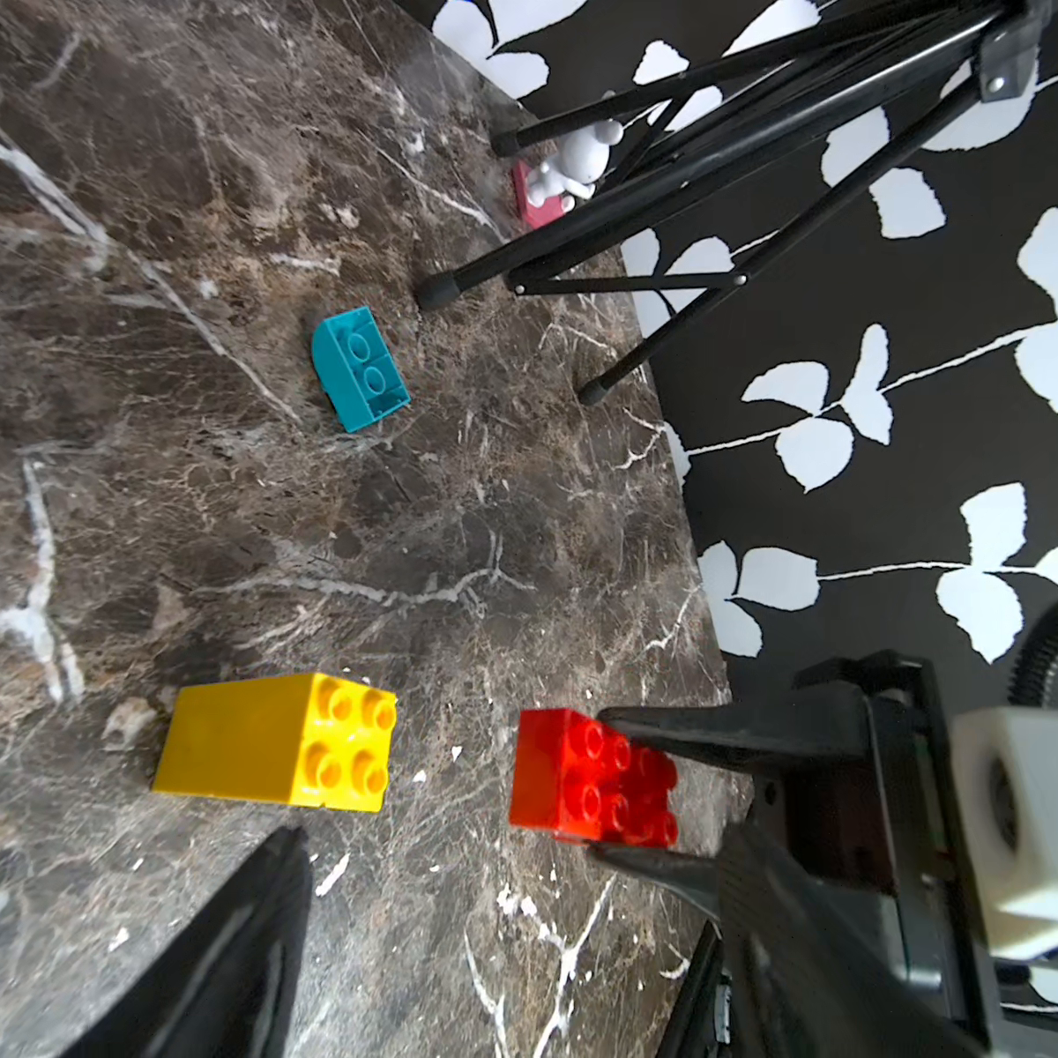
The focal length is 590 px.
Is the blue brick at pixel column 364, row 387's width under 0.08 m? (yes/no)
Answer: Yes
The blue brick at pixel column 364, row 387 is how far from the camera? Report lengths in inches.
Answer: 11 in
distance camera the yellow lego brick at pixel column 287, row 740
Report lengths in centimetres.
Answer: 16 cm
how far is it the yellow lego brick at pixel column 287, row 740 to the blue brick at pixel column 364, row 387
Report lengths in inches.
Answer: 7 in
